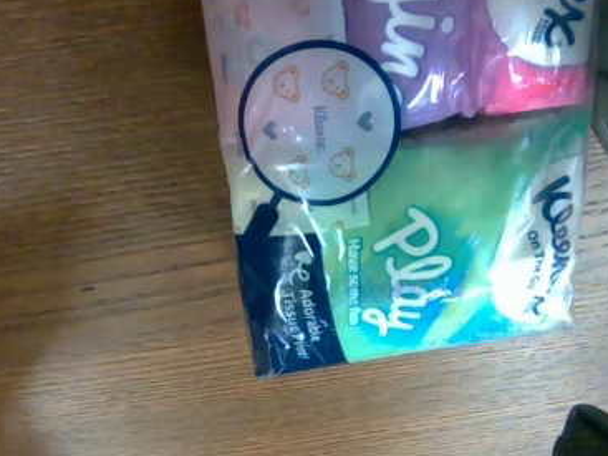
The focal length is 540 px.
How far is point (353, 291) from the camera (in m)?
0.104
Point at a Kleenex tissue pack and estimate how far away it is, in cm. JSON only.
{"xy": [400, 58], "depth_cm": 8.4}
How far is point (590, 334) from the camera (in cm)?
19.3
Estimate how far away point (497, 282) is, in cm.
10.6
